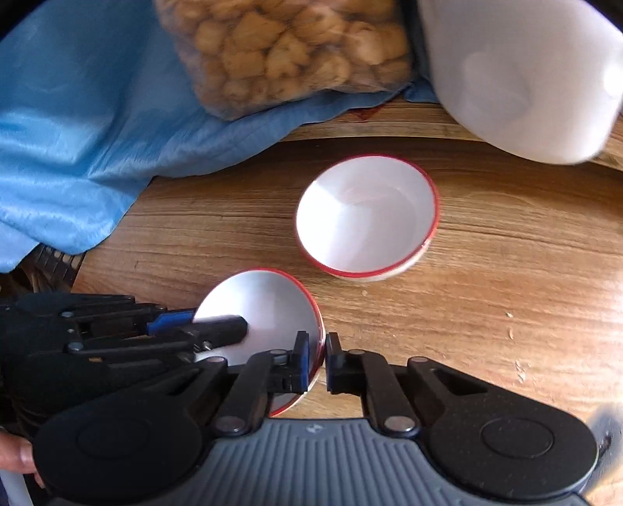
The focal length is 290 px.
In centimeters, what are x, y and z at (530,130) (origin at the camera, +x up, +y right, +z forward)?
(6.0, 9.3, 8.7)

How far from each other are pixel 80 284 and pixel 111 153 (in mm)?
194

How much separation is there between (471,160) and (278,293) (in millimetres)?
181

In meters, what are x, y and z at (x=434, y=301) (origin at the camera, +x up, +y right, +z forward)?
(-0.020, 0.073, 0.164)

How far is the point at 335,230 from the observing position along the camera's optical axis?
19.1cm

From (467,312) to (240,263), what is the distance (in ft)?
0.561

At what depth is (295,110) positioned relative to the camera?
16.9 cm

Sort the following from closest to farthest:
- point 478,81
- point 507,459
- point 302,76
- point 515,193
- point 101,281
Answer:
point 507,459 → point 478,81 → point 302,76 → point 515,193 → point 101,281

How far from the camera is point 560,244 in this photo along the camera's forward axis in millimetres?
144

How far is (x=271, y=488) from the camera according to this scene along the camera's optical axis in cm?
3.8

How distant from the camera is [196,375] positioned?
79mm

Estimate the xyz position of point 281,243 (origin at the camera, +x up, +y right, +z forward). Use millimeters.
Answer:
(20, -26, 222)

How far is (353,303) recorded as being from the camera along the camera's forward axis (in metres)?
0.183

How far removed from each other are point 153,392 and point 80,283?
39.9 cm

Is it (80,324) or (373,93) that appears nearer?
(80,324)

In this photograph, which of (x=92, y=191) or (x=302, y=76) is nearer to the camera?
(x=302, y=76)

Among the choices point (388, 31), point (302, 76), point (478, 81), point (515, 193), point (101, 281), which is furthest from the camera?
point (101, 281)

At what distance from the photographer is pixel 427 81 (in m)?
0.138

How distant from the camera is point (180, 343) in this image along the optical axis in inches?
5.10

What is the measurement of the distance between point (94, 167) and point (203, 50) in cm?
29.0

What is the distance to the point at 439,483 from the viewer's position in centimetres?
3.6

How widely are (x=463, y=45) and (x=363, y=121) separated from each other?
0.083 m

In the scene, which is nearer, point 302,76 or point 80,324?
point 80,324
